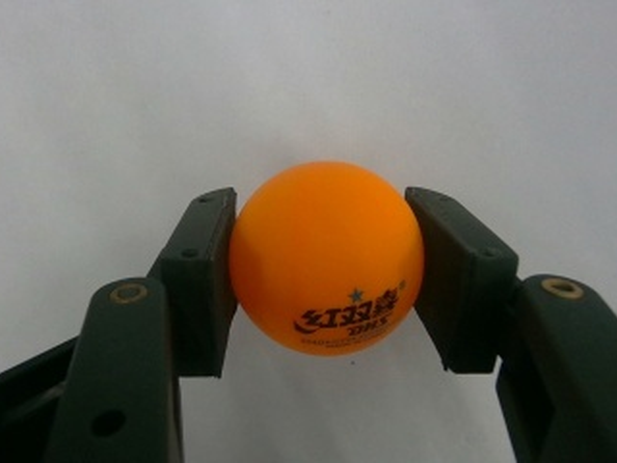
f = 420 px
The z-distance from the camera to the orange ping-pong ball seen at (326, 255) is 8.0 centimetres.
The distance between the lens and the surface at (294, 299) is 8.1 centimetres.
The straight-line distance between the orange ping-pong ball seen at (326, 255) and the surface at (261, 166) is 5.2 centimetres.
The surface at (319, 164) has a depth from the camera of 9.2 centimetres.
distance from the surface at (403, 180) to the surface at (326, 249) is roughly 5.2 centimetres
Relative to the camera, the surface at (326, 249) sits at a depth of 8.0 centimetres.
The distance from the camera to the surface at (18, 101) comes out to 12.4 centimetres.
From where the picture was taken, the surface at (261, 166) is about 12.3 centimetres away.
